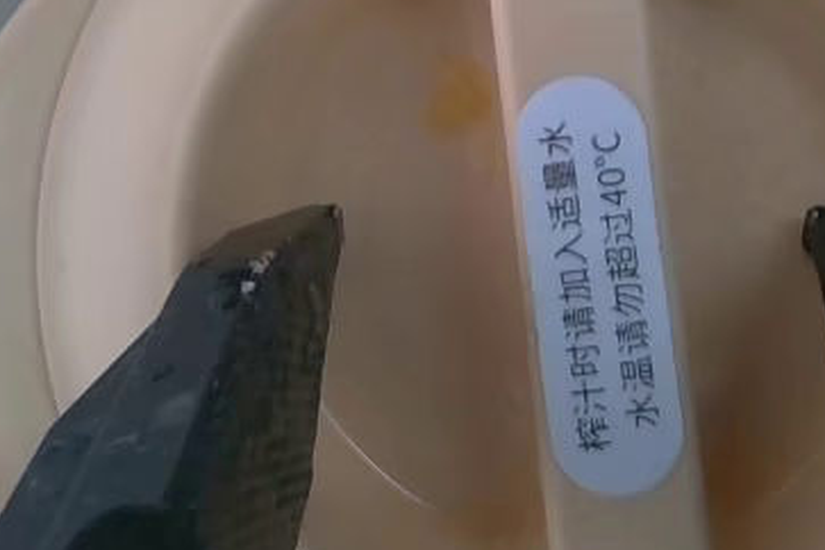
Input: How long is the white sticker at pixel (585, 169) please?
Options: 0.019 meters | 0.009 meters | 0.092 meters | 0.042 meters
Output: 0.042 meters
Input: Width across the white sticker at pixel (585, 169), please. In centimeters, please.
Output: 1.3 centimeters
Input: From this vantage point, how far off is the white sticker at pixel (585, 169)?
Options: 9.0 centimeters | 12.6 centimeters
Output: 9.0 centimeters
